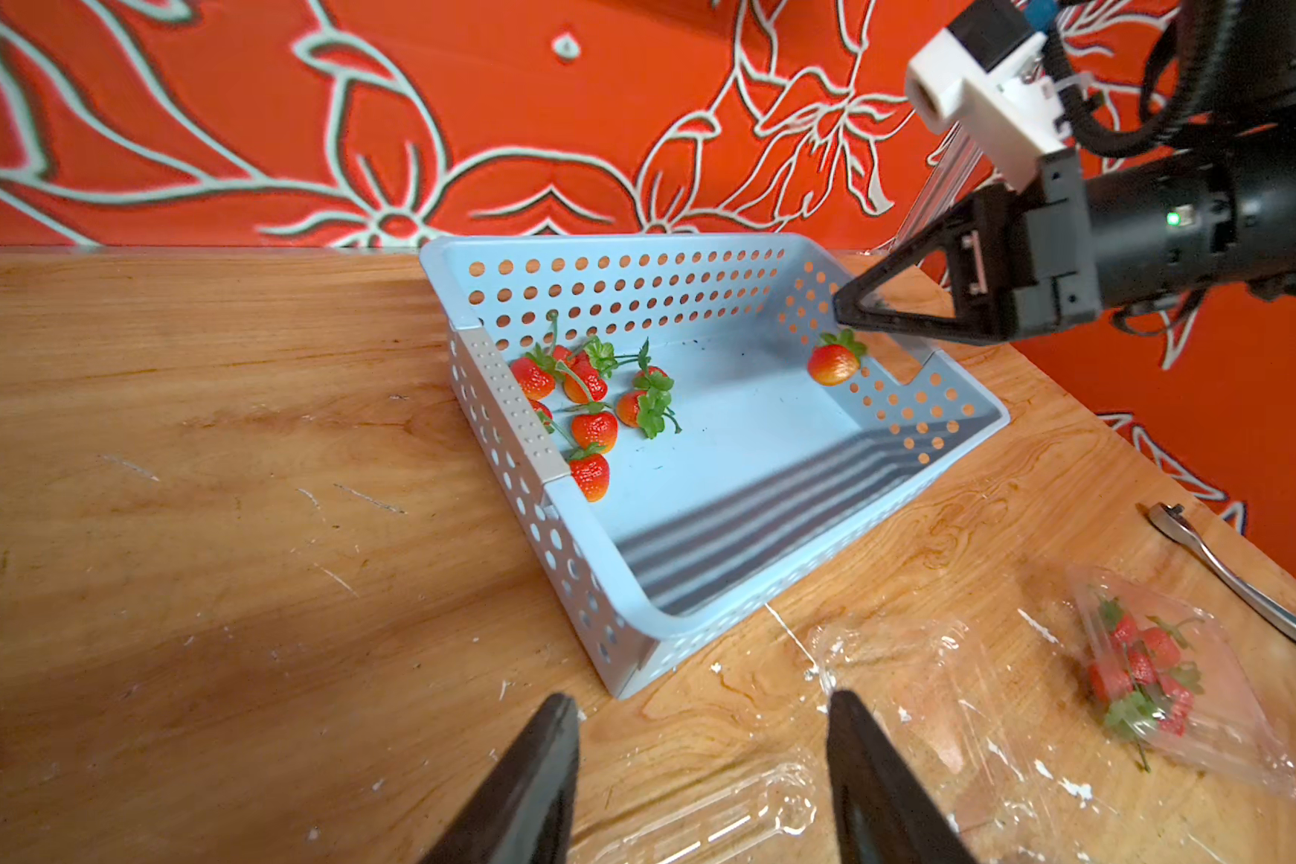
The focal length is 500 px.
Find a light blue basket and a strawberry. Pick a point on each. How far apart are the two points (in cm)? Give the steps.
Light blue basket: pixel (741, 500), depth ~ 30.7 cm
Strawberry: pixel (835, 361), depth ~ 35.4 cm
Difference in the image plane ~ 11.1 cm
Depth difference = 35.4 - 30.7 = 4.7 cm
Distance = sqrt(difference in the image plane**2 + depth difference**2) = sqrt(11.1**2 + 4.7**2) = 12.1 cm
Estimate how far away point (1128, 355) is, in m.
0.601
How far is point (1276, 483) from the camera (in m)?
0.530
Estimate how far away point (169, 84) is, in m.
0.267
